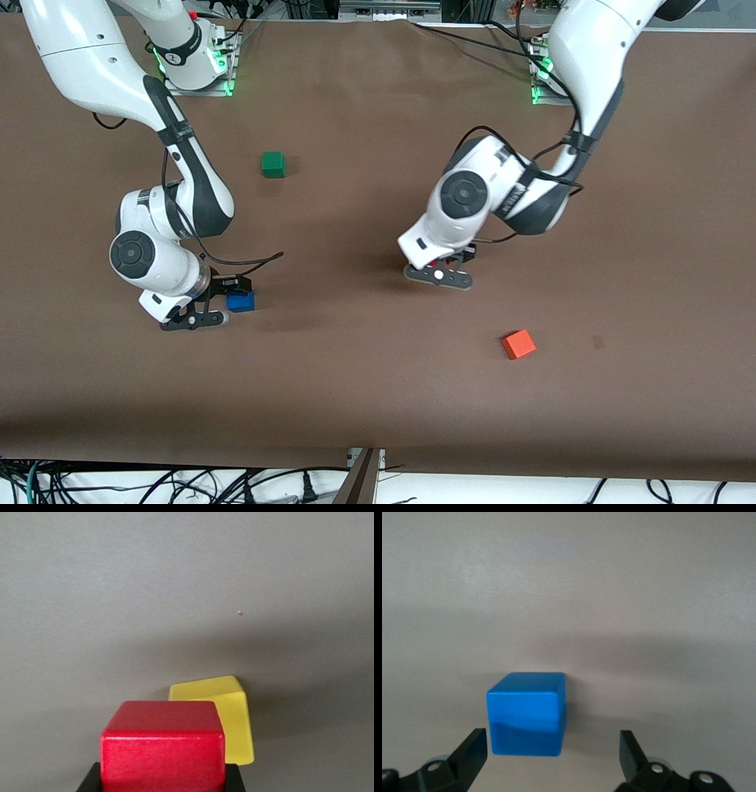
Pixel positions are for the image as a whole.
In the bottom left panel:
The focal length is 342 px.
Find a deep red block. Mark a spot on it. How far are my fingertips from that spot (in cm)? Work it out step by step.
Where the fingertips would meet: pixel (165, 781), depth ≈ 16.4 cm
Deep red block: pixel (161, 782), depth ≈ 14.4 cm
Forward = object depth - fingertip depth = 14.4 - 16.4 = -2.0 cm
Right of the fingertips ≈ 0.0 cm
Down from the fingertips ≈ -0.8 cm
Straight-line distance = √(forward² + right² + down²) = √((-2.0)² + 0.0² + (-0.8)²) = 2.2 cm
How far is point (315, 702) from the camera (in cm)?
26.4
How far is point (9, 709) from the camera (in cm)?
26.1
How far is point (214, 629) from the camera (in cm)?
25.3
